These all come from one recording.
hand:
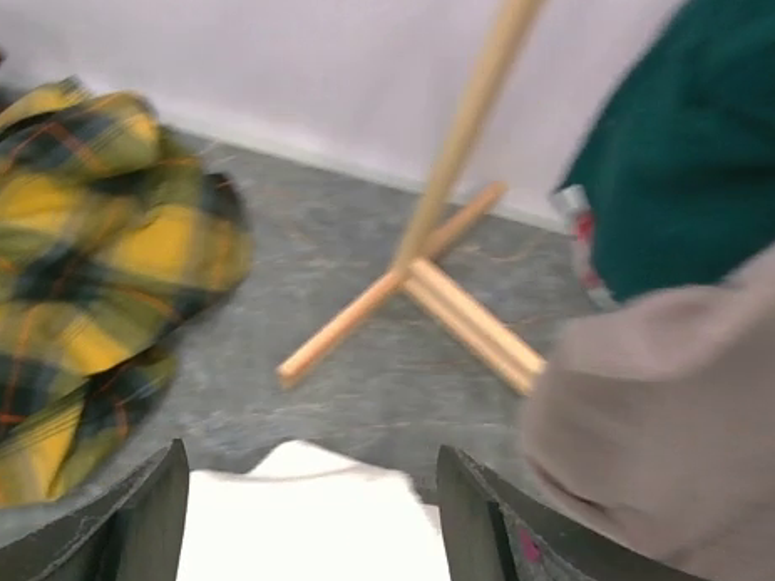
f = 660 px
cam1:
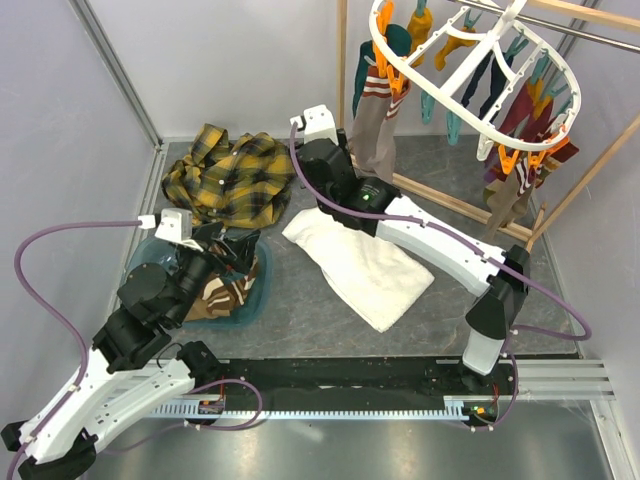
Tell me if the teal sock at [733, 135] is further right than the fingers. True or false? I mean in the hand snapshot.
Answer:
True
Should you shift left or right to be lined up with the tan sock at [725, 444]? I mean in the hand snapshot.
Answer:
right
